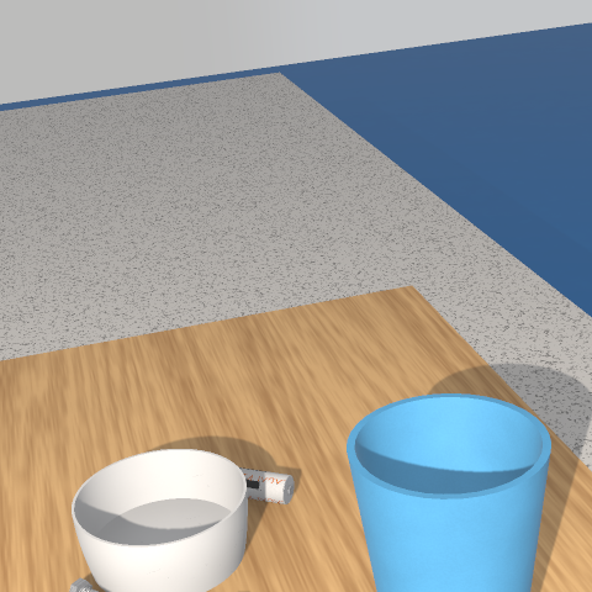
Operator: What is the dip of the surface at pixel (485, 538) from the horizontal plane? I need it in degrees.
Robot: roughly 83 degrees
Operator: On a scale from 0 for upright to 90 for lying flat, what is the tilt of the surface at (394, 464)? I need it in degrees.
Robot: roughly 7 degrees
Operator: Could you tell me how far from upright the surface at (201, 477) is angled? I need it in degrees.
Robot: roughly 6 degrees
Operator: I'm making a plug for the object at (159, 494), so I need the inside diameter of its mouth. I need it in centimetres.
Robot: roughly 8 centimetres
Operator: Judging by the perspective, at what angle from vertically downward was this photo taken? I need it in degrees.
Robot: roughly 67 degrees
